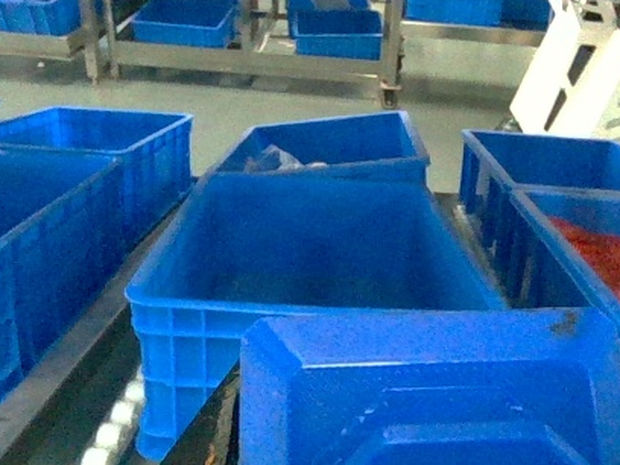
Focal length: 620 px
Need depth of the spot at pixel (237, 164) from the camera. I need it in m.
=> roughly 1.136m
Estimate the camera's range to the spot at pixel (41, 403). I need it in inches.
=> roughly 24.3in
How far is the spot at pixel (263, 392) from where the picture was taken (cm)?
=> roughly 8.1cm
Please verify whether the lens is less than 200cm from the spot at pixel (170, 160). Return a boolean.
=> true
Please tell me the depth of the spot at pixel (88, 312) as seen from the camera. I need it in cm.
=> roughly 78.9cm
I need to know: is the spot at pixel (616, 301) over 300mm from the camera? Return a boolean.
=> true
